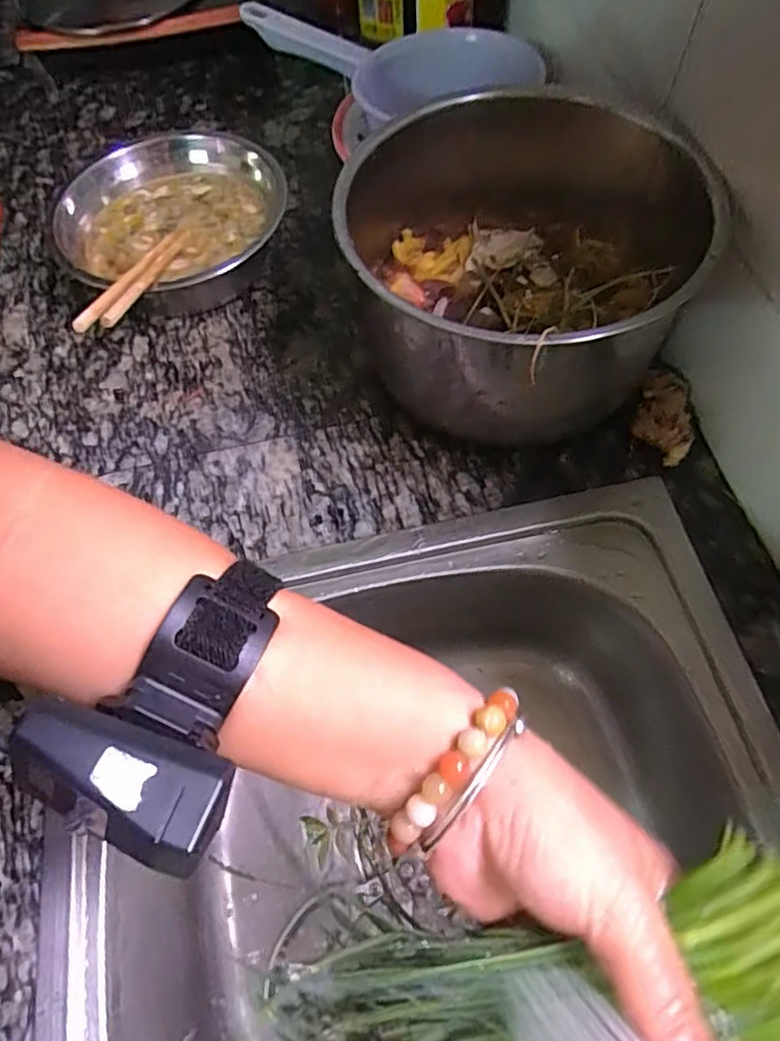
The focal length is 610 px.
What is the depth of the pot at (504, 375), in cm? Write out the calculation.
Edge pixels: (330, 219), (729, 219)
Actual size: about 28.3 cm
Size in the image = 729 - 330 = 399 px
Distance = focal length * actual size / size in the image = 610 * 28.3 / 399 = 43.3 cm
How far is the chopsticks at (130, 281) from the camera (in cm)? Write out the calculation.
Edge pixels: (80, 335), (190, 232)
Actual size: about 11.3 cm
Size in the image = sqrt((190 - 80)^2 + (335 - 232)^2) = 151 px
Distance = focal length * actual size / size in the image = 610 * 11.3 / 151 = 45.6 cm
